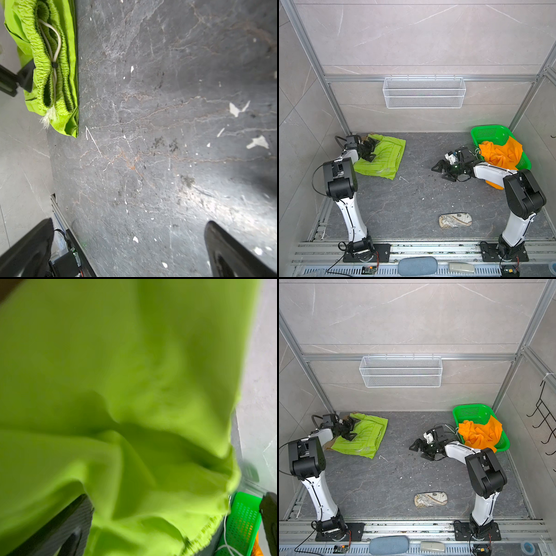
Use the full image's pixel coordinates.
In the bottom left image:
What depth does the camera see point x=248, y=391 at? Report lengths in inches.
12.2 in

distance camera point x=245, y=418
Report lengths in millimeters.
386 mm

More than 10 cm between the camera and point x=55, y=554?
No

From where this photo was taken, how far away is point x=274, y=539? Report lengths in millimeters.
73 mm

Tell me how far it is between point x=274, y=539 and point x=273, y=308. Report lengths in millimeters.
227 mm

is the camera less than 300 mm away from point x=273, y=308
Yes

